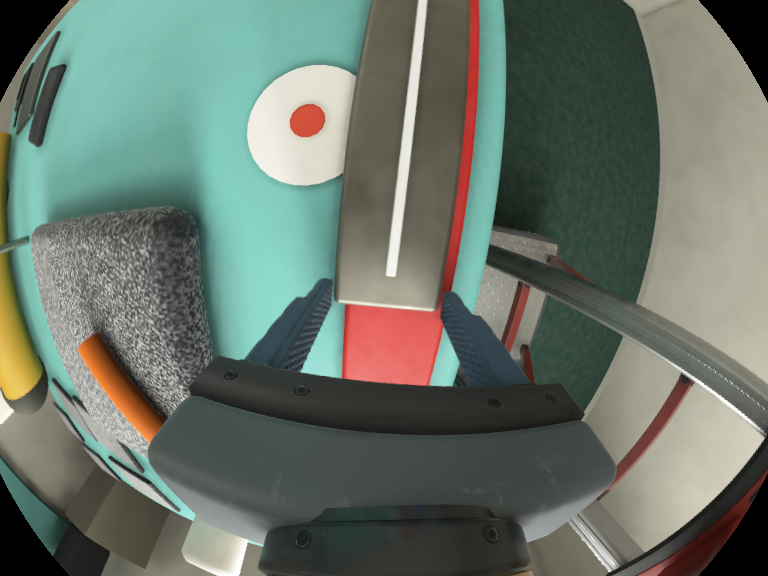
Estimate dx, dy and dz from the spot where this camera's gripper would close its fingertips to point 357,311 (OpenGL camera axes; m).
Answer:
(-0.025, -0.011, -0.007)

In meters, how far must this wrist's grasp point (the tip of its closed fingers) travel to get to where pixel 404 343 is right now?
0.05

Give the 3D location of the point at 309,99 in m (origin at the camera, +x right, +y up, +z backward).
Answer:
(-0.060, 0.152, -0.163)

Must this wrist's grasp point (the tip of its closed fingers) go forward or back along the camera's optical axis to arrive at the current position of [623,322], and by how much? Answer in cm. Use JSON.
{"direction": "forward", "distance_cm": 6.9}

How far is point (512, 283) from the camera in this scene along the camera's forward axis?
85.3 cm

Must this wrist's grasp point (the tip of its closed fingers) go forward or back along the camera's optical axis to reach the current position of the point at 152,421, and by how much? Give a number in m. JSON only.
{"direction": "back", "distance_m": 0.027}

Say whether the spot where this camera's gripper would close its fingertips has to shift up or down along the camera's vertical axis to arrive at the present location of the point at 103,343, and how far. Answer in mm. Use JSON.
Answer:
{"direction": "down", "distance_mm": 56}

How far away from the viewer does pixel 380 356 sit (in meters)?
0.23

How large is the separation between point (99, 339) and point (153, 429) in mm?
122

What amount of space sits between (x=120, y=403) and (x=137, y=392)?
0.03m

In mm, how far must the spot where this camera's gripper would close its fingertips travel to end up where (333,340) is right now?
72

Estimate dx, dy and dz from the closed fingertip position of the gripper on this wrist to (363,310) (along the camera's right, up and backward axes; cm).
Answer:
(-2.0, -1.0, -0.7)

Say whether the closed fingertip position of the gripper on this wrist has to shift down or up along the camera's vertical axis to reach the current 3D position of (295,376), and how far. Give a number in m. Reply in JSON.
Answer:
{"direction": "down", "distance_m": 0.019}

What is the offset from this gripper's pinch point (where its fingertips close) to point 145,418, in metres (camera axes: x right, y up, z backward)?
(-0.275, -0.140, 0.033)

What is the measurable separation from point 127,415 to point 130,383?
3.9 centimetres

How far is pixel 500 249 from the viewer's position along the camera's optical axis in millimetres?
601

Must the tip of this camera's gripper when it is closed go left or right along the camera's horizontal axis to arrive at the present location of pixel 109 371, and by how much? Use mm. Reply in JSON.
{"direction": "left", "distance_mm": 309}

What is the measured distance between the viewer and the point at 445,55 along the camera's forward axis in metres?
0.14

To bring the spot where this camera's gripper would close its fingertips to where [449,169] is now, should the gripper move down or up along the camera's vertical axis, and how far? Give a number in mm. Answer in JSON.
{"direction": "up", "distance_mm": 98}

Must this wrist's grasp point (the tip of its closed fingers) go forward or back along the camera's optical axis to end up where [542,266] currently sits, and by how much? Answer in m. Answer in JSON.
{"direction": "forward", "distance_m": 0.253}
